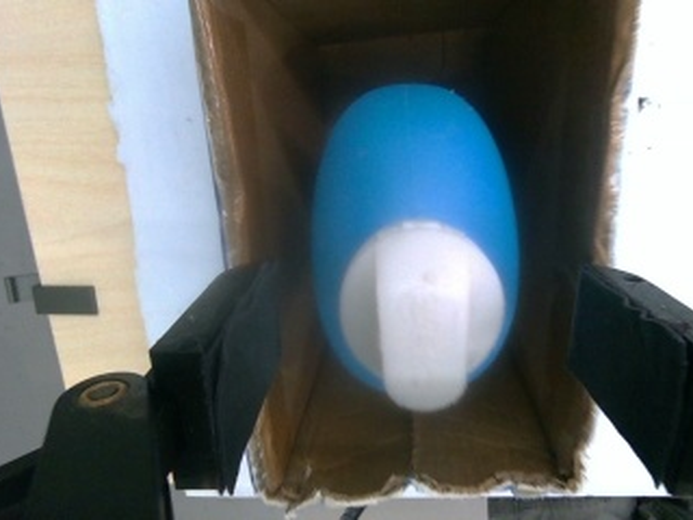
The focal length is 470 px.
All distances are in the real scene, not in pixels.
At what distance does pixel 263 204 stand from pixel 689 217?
0.837 ft

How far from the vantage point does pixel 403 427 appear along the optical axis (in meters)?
0.159

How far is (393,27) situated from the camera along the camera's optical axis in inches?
8.87

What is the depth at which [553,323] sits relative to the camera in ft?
0.450

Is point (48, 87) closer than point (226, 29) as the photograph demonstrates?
No

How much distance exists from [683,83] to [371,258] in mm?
257

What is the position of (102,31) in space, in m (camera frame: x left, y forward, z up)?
(0.141, 0.282, 0.133)

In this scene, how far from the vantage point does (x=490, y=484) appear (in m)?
0.135

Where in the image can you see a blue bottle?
(410,206)

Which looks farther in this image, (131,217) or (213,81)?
(131,217)

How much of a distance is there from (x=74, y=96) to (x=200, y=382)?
298 mm

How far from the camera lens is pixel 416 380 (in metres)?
0.089

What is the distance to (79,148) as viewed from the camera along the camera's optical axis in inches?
12.12

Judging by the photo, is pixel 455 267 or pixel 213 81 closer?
pixel 455 267

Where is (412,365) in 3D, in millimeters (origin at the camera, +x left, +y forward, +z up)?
(-13, 88, -20)

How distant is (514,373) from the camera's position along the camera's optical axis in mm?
170

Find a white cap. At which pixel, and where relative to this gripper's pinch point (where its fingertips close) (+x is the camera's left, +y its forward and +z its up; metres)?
[421, 315], offset (0.003, -0.027, -0.003)

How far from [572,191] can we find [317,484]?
114mm

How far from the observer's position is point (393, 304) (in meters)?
0.086
